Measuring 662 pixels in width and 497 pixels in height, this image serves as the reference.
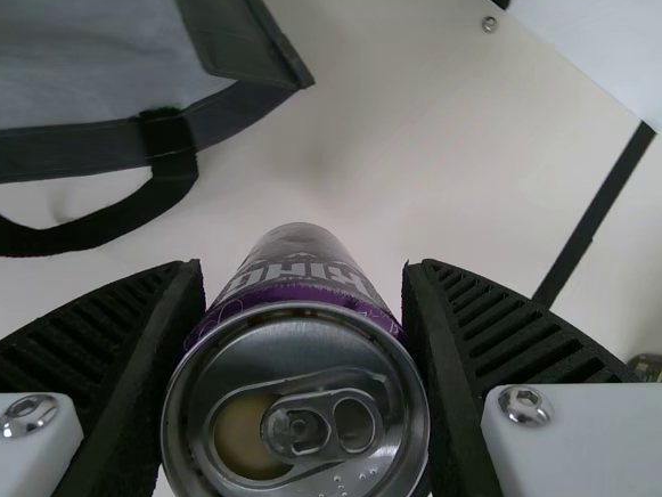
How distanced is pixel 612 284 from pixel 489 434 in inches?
15.26

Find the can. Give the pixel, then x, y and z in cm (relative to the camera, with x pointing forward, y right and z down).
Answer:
(295, 426), at (8.6, -0.7, 3.4)

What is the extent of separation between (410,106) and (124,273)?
0.257 m

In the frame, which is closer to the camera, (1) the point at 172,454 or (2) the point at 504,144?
(1) the point at 172,454

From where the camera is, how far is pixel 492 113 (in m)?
0.370

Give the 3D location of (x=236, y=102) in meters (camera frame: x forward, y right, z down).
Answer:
(0.292, -0.062, -0.096)

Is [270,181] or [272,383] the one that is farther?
[270,181]

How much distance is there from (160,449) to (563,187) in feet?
1.252

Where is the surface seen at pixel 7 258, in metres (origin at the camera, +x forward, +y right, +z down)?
(0.324, -0.234, 0.007)

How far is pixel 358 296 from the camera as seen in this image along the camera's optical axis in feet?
0.311

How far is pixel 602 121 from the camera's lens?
1.251ft

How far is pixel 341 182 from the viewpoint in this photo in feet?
1.161

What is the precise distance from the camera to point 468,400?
2.81 inches

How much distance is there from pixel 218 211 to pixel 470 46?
0.247m

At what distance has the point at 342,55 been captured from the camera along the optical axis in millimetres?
355

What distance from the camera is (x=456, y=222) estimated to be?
0.365 metres

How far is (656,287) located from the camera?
38.7 cm
